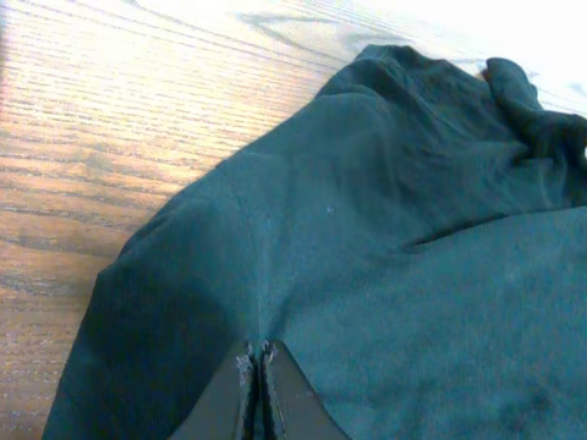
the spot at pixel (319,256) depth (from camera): 8.0 in
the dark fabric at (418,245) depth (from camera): 9.4 in
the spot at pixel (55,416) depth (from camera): 4.9 in
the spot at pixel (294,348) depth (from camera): 6.7 in
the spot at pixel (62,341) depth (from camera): 5.4 in
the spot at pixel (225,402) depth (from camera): 2.5 in
